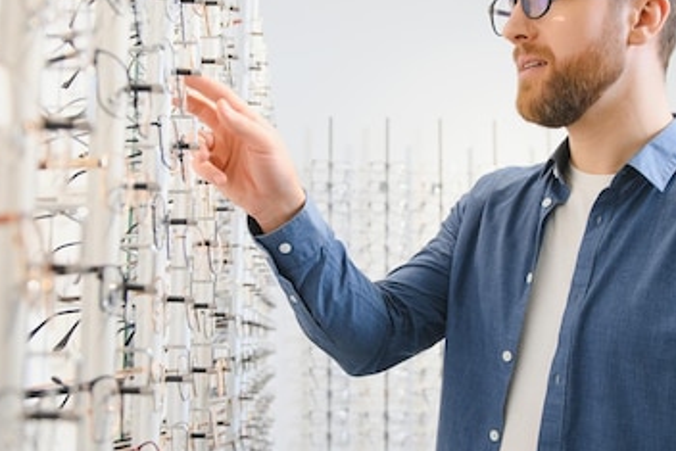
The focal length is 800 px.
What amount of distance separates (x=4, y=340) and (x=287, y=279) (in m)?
0.66

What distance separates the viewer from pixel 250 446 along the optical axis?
227 centimetres

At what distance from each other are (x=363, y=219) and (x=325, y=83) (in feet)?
2.15

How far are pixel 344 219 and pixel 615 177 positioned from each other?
2.39 meters

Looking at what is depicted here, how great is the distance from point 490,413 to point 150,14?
74 centimetres

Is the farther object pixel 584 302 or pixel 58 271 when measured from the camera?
pixel 584 302

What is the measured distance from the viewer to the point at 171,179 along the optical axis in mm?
1145

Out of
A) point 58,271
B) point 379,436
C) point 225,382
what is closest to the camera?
point 58,271

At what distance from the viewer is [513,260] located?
50.6 inches

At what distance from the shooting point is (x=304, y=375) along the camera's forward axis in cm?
346

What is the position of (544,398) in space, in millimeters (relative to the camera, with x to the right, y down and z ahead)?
(297, 248, 1139)

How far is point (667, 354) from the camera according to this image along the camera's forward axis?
1.05 m

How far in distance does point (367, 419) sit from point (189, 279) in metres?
2.34

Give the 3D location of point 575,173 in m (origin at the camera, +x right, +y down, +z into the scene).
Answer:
(0.39, -0.09, 1.32)

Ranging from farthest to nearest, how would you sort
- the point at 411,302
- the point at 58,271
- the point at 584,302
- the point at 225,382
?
the point at 225,382 → the point at 411,302 → the point at 584,302 → the point at 58,271

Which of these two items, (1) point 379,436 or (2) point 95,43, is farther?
(1) point 379,436

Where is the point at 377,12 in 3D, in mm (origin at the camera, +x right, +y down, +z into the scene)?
(184, -990, 3693)

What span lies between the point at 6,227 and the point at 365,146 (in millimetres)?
3100

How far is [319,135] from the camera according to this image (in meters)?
3.62

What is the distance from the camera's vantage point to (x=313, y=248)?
119 centimetres

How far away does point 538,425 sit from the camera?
1153 millimetres

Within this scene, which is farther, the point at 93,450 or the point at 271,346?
the point at 271,346

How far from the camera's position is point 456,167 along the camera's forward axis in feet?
11.9
